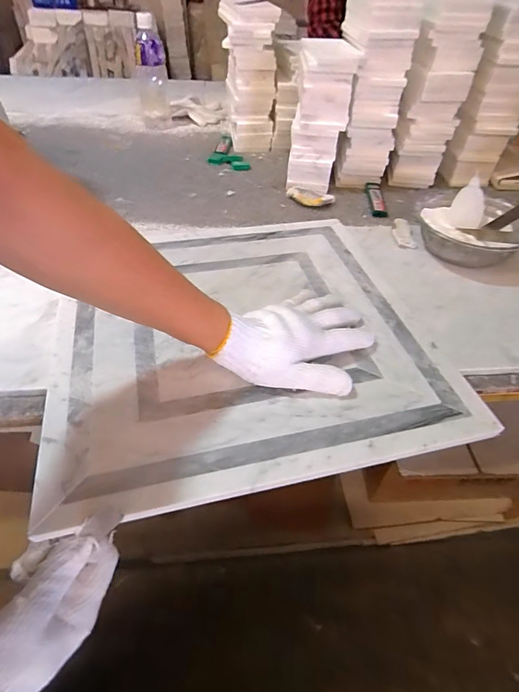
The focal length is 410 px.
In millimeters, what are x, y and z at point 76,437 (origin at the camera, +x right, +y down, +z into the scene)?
(-156, 78, 350)

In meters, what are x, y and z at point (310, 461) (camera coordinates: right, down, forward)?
(0.042, 0.097, 0.342)

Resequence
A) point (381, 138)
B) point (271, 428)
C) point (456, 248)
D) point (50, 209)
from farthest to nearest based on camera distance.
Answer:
point (381, 138) > point (456, 248) > point (271, 428) > point (50, 209)

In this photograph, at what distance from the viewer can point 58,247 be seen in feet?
0.871

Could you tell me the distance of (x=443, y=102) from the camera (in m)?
0.683

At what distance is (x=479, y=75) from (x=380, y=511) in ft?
2.904

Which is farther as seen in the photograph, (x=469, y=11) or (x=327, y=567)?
(x=327, y=567)

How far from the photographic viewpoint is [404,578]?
3.386 feet

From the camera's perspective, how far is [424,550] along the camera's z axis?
1.081m

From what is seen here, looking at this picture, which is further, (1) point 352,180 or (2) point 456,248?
(1) point 352,180

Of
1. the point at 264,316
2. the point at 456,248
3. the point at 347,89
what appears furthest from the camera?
the point at 347,89

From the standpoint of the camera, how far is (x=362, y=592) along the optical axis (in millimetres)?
1008

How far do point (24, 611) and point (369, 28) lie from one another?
2.601 ft

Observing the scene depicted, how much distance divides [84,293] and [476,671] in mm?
1160

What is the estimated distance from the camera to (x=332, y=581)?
102.2cm

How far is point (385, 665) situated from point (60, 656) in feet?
3.029

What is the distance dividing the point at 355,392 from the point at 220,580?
878 millimetres

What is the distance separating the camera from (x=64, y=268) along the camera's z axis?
276mm

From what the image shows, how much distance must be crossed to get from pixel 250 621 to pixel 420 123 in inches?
44.17

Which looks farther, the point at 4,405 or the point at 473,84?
the point at 473,84

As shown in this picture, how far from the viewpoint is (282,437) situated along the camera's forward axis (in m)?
0.359

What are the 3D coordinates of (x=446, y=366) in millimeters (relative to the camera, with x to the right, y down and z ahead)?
(197, 21, 434)

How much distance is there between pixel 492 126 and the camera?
0.720 meters
